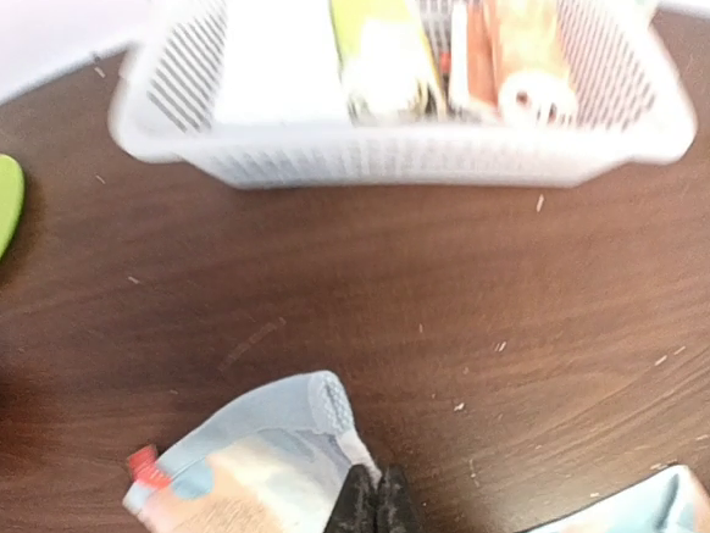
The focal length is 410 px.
What is the true 3D distance from the spot at pixel <218, 60> to the spot at pixel <367, 504>?
A: 31.5 cm B: 142.1 cm C: 66.9 cm
A
What is the true 3D distance from the spot at pixel <586, 83> to the spot at pixel <632, 509>?
A: 46.6 cm B: 15.4 cm C: 22.3 cm D: 32.2 cm
D
What is the true 3D distance from the spot at pixel <516, 178> to the spot at pixel <477, 78>?
A: 17.8 cm B: 1.8 cm C: 3.9 cm D: 8.4 cm
D
i need the depth for the spot at pixel <21, 386>
A: 25.4 cm B: 65.7 cm C: 40.8 cm D: 105.8 cm
A
Which is further into the scene, the spot at pixel <586, 83> or the spot at pixel <632, 509>?
A: the spot at pixel <632, 509> B: the spot at pixel <586, 83>
B
Tell me the distance between the camera and the spot at pixel <516, 178>.
A: 14.7 cm B: 51.8 cm C: 27.6 cm
C
For the spot at pixel <477, 78> and the spot at pixel <367, 504>, which is farther from the camera?
A: the spot at pixel <477, 78> B: the spot at pixel <367, 504>
A
Is the spot at pixel <218, 60> more than 20 cm from where the picture was taken?
A: No B: Yes
B
